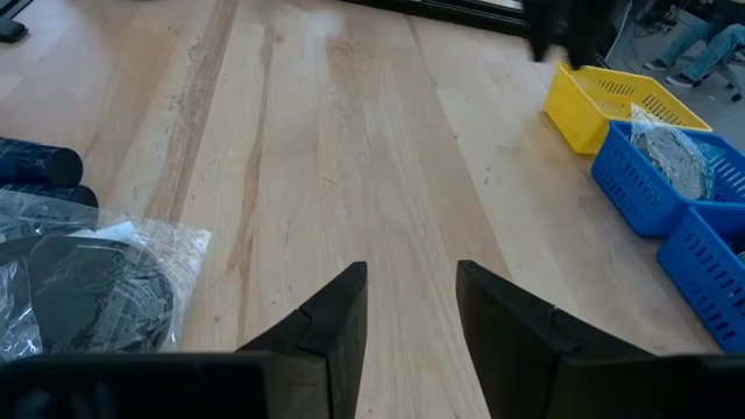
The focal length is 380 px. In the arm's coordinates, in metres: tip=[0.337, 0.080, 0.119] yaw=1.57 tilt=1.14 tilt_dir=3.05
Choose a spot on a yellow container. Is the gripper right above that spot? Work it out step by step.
Yellow container: pixel (586, 114)
Going straight down, the gripper lands at: (349, 408)
Gap right in the picture: about 0.238 m
Gap up in the picture: about 0.293 m
Picture right, in the arm's axes = (cos(yaw), sin(yaw)) = (cos(1.57), sin(1.57)) = (0.001, 1.000)
Picture up, in the arm's axes = (-sin(yaw), cos(yaw)) = (-1.000, 0.001)
Move = gap right * picture right + gap up * picture up = 0.238 * (0.001, 1.000) + 0.293 * (-1.000, 0.001) = (-0.293, 0.238) m
Target = tip + move = (0.337, 0.080) + (-0.293, 0.238) = (0.044, 0.318) m
Length of the move = sqrt((-0.293)^2 + 0.238^2) = 0.377 m
Lined up (within 0.02 m)? 0.377 >= 0.02, so no
